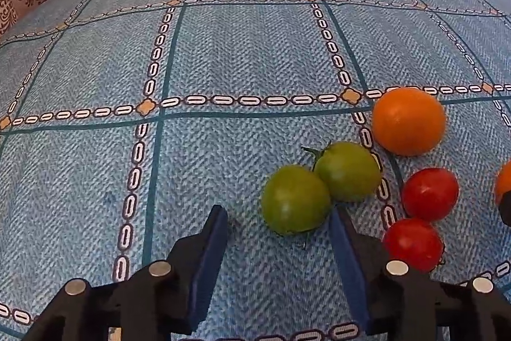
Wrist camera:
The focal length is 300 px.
(1) To get the orange fruit at pixel <407, 120> to the green fruit at pixel <296, 202>, which way does it have to go in the frame: down or up?
Solution: down
(2) Would the gripper, opening to 5 centimetres, be too small for the green fruit at pixel <296, 202>? Reply YES or NO.
Solution: NO
(3) If the robot picked up the green fruit at pixel <296, 202>, would it need to carry it left or right to reach the orange fruit at pixel <407, 120>?
Solution: right
